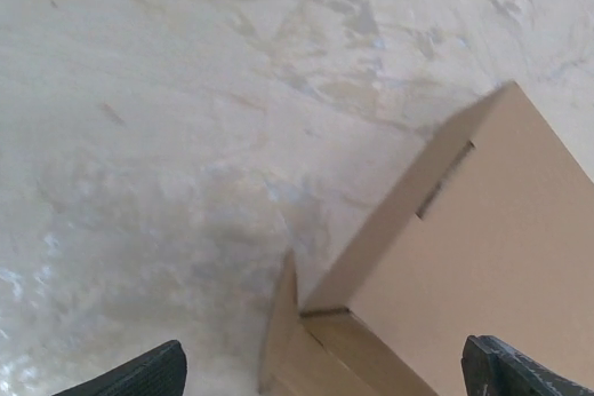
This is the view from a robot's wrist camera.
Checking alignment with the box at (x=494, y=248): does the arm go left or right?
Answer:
right
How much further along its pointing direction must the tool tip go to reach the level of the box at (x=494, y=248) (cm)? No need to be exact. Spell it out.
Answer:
ten centimetres
